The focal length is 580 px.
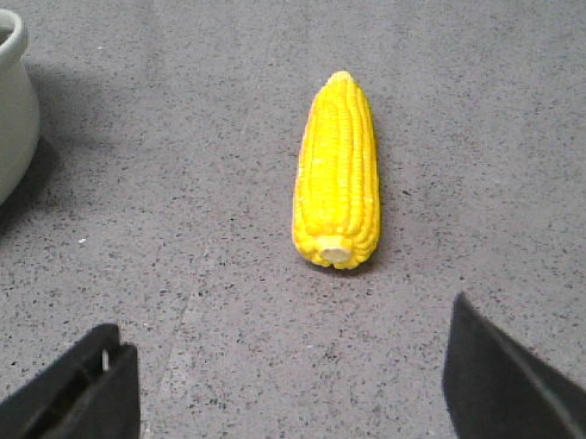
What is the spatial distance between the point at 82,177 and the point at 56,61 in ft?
0.55

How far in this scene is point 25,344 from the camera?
32.1cm

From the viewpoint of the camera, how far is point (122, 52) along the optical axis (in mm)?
530

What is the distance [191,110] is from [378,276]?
21.6 centimetres

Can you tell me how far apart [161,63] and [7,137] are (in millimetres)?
194

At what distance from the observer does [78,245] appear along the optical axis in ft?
1.21

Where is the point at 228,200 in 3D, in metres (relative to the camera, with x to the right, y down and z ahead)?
(-0.044, -0.013, 0.396)

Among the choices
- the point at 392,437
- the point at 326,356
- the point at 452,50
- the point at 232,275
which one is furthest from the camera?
the point at 452,50

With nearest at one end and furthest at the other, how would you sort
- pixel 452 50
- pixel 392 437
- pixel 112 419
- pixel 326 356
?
pixel 112 419, pixel 392 437, pixel 326 356, pixel 452 50

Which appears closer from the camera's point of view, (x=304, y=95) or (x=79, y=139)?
(x=79, y=139)

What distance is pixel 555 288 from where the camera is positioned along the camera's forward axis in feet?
1.12

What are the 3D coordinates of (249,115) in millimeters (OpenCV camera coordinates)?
(-35, -82, 462)

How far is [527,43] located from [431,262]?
280 mm

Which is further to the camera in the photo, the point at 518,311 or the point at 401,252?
the point at 401,252

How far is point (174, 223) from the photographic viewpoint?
0.38m

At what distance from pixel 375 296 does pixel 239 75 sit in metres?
0.25

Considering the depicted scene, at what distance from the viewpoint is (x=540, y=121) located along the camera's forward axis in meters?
0.45

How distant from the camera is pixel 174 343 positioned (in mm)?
320

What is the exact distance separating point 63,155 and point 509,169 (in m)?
0.32

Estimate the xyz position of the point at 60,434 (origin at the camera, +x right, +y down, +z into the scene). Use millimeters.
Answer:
(-32, 30, 82)

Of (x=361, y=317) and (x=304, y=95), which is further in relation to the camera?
(x=304, y=95)

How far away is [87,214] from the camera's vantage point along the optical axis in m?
0.39

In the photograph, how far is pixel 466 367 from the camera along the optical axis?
105mm
